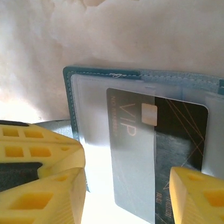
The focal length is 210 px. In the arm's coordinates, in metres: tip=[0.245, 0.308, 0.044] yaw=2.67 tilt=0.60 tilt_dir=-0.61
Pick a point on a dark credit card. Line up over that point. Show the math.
Dark credit card: pixel (169, 127)
Where the gripper would land: (156, 146)
Error right in the picture ≈ 0.007 m
Error up in the picture ≈ 0.013 m
Picture right, in the arm's axes = (cos(yaw), sin(yaw)) = (cos(2.67), sin(2.67)) = (-0.891, 0.454)
Picture up, in the arm's axes = (-sin(yaw), cos(yaw)) = (-0.454, -0.891)
Move = error right * picture right + error up * picture up = 0.007 * (-0.891, 0.454) + 0.013 * (-0.454, -0.891) = (-0.012, -0.008) m
New position = tip + move = (0.245, 0.308) + (-0.012, -0.008) = (0.233, 0.300) m
Length of the move = sqrt((-0.012)^2 + (-0.008)^2) = 0.014 m
Lined up to begin with (within 0.02 m)? 0.014 < 0.02, so yes
